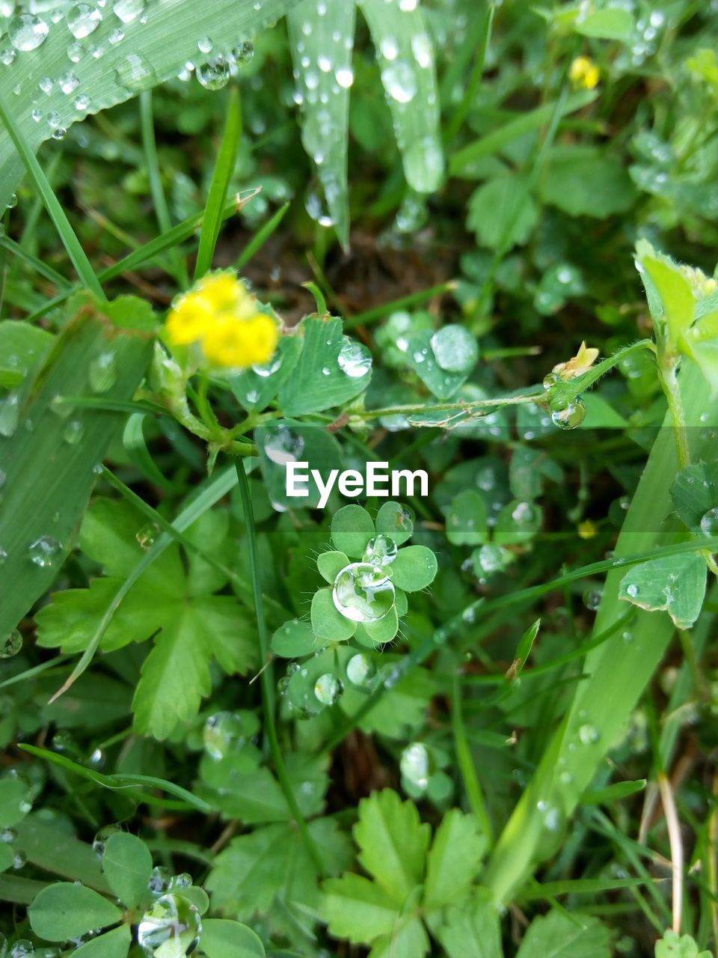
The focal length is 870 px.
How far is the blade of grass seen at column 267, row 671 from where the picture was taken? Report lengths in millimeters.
83 millimeters
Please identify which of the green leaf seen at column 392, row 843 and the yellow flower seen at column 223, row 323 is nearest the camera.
the yellow flower
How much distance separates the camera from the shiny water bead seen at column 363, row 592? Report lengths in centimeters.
7.5 centimeters
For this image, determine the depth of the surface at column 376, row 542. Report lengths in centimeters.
7.7 centimeters
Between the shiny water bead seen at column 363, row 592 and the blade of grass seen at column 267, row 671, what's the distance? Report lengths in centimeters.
1.5 centimeters
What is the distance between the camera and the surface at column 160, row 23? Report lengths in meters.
0.081 meters
